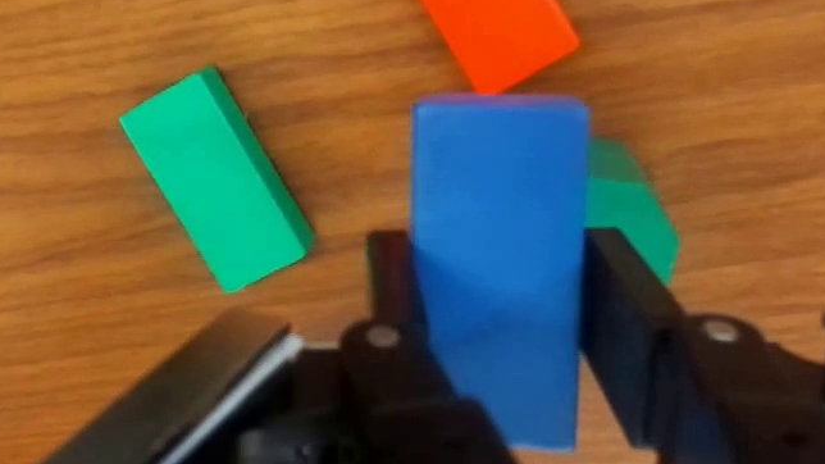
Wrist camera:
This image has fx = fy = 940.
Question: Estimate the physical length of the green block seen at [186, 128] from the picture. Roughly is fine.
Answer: 6 centimeters

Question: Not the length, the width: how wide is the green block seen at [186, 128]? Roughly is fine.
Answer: 3 centimeters

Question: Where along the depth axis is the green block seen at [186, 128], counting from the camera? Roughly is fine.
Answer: 26 centimeters

